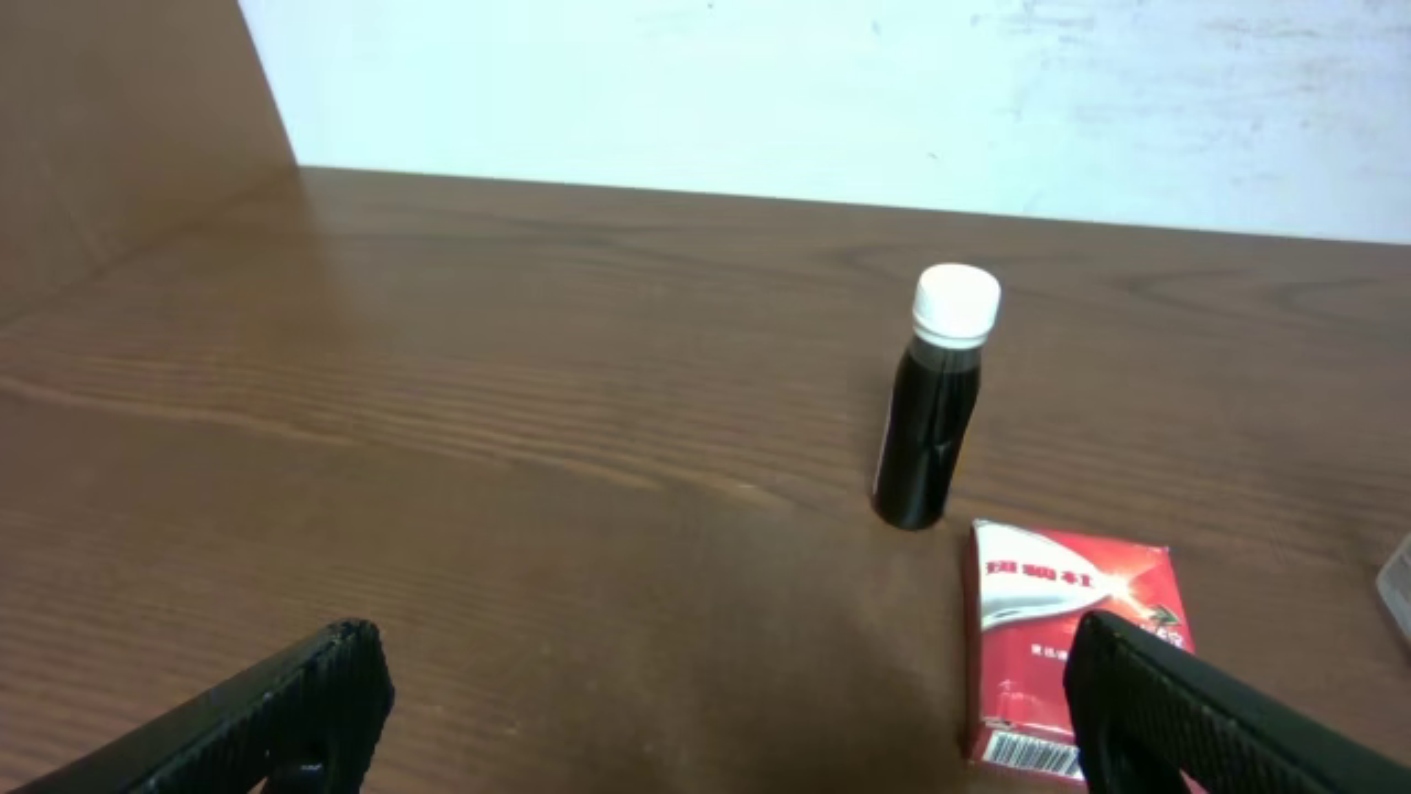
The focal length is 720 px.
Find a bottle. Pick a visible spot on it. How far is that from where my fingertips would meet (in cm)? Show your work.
Where the fingertips would meet: at (703, 652), depth ≈ 9.5 cm
Bottle: at (957, 290), depth ≈ 25.3 cm
Ahead = object depth − fingertip depth = 25.3 − 9.5 = 15.8 cm
Right of the fingertips ≈ 8.8 cm
Down from the fingertips ≈ -7.2 cm
Distance = √(ahead² + right² + down²) = √(15.8² + 8.8² + (-7.2)²) = 19.5 cm
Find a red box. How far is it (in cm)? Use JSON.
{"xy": [1046, 574], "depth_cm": 25.7}
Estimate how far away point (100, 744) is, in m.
0.243
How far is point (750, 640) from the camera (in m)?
0.274
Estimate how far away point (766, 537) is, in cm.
31.4
